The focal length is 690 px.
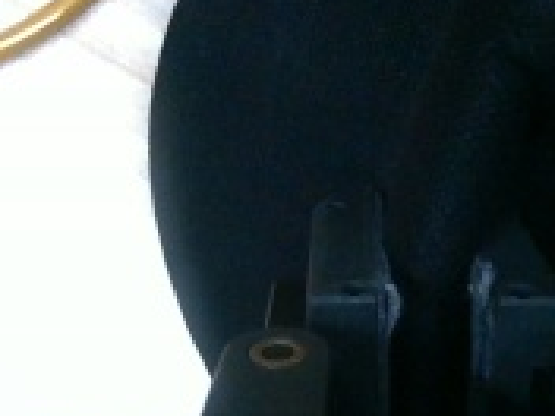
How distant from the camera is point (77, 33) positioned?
15.7cm

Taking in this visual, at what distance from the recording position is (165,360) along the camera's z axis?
0.501 feet

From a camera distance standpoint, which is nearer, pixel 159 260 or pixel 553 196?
pixel 553 196

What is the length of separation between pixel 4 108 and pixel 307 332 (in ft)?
0.360

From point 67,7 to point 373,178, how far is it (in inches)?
3.09

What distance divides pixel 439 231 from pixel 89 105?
0.314 feet

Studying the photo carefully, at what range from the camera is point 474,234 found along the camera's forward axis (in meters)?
0.089

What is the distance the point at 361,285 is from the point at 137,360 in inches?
3.42

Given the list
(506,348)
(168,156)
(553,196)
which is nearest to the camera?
(506,348)

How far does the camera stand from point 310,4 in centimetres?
13.5

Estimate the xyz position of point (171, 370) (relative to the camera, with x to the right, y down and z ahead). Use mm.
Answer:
(-23, 36, 152)

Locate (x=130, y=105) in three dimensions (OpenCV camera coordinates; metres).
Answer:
(-0.032, -0.023, 0.155)

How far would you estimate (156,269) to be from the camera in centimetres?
15.2

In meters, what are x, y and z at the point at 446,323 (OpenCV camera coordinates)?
(0.022, 0.015, 0.087)

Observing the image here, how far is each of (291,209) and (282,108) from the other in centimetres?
2.0

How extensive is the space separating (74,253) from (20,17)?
0.054 m

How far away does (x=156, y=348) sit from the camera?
0.153 metres

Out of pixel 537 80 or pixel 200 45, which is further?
pixel 200 45

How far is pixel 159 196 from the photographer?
0.146m

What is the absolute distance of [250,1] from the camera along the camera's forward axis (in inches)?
5.44

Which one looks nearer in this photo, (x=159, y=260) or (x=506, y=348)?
(x=506, y=348)

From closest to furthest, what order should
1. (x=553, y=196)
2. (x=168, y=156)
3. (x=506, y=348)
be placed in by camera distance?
(x=506, y=348) < (x=553, y=196) < (x=168, y=156)

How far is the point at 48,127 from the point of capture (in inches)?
6.19
